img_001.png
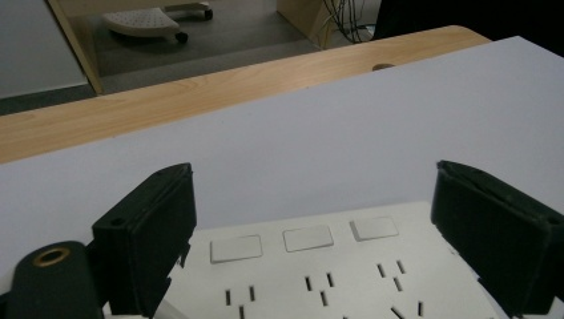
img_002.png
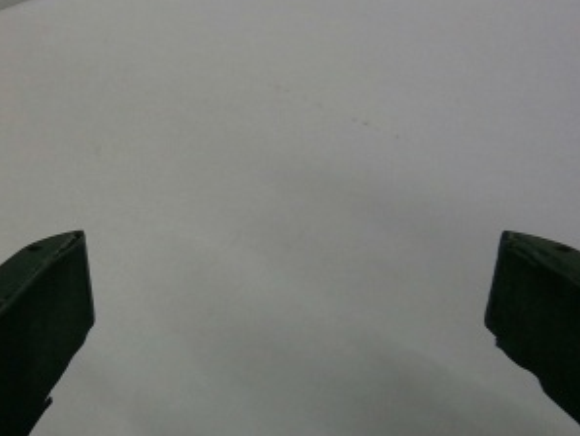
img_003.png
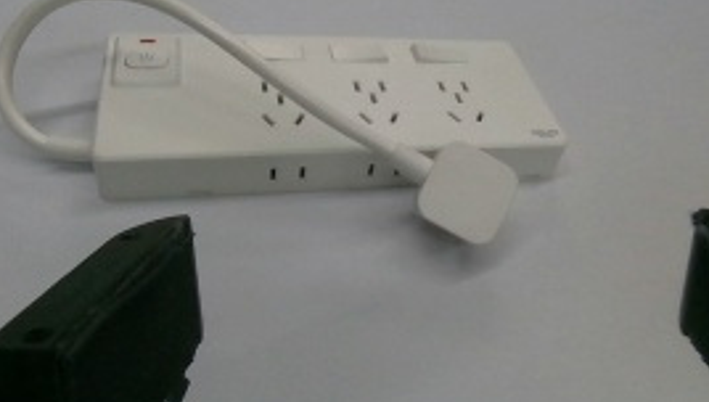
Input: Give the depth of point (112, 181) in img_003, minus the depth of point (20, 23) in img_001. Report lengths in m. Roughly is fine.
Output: -0.74 metres
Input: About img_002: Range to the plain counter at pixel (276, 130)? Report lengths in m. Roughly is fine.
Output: 0.19 metres
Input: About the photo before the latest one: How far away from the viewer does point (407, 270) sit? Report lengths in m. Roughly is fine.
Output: 0.15 metres
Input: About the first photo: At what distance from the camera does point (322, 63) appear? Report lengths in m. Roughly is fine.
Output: 0.40 metres
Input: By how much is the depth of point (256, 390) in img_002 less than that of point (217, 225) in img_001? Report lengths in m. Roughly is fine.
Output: 0.09 metres
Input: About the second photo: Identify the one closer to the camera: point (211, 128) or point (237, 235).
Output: point (237, 235)
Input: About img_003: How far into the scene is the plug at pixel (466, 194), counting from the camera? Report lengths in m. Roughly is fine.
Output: 0.23 metres
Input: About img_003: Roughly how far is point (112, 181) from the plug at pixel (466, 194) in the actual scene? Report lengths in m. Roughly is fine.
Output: 0.14 metres
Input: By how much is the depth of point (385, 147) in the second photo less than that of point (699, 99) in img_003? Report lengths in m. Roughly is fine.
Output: 0.18 metres
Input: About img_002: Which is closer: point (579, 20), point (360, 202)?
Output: point (360, 202)
